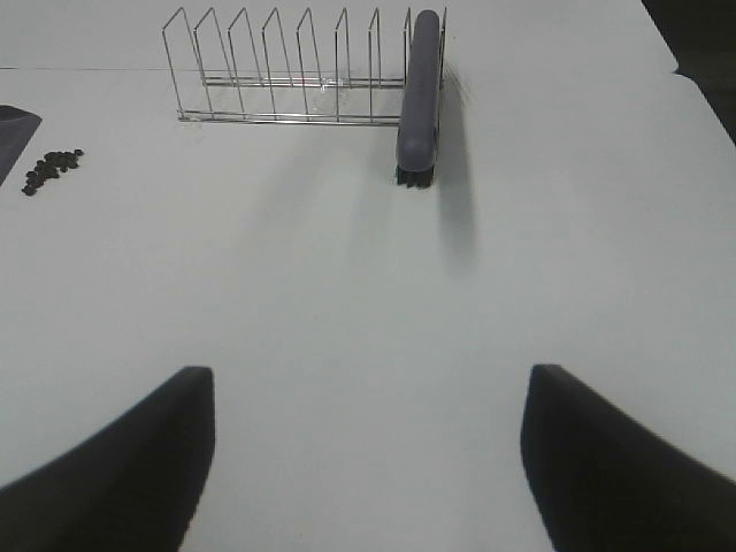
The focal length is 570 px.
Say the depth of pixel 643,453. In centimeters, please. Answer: About 8.4cm from the camera.
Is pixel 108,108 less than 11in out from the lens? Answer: no
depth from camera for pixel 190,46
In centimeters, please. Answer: That's 75.5cm.
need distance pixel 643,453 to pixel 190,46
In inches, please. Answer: Approximately 30.9in.
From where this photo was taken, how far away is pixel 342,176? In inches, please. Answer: The camera is 22.3in from pixel 342,176.
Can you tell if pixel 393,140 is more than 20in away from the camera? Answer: yes
